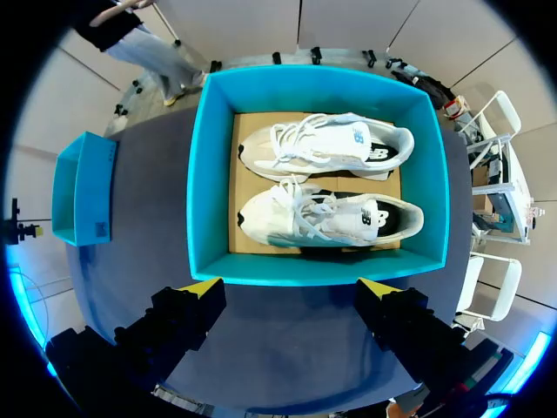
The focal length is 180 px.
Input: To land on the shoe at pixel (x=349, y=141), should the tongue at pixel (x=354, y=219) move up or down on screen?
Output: Up.
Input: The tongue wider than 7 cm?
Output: No.
